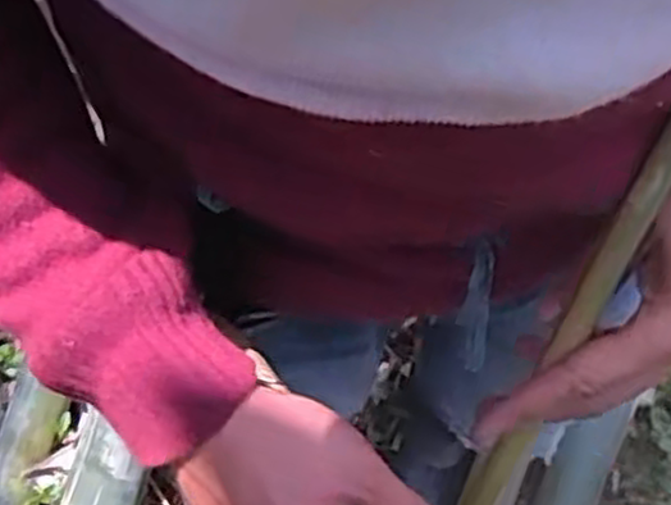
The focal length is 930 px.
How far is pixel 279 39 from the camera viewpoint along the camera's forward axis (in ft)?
0.860

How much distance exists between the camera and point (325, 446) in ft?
1.174

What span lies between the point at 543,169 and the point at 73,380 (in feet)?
0.620

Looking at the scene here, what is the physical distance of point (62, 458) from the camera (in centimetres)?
104.7

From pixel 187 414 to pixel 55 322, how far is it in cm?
5.9

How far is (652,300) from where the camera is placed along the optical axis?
0.385 meters

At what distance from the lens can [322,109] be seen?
30.1 centimetres

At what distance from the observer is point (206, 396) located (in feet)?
1.133

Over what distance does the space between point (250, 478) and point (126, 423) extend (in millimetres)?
52

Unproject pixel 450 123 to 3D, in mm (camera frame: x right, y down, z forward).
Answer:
(36, -40, 303)

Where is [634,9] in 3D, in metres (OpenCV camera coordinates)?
(0.080, -0.065, 0.265)

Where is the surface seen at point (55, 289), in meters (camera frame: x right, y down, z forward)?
(-0.100, 0.013, 0.328)

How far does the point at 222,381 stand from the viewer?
351 millimetres

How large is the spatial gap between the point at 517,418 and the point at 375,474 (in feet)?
0.245

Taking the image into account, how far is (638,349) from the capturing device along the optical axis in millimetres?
384

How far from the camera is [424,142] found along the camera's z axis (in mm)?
313
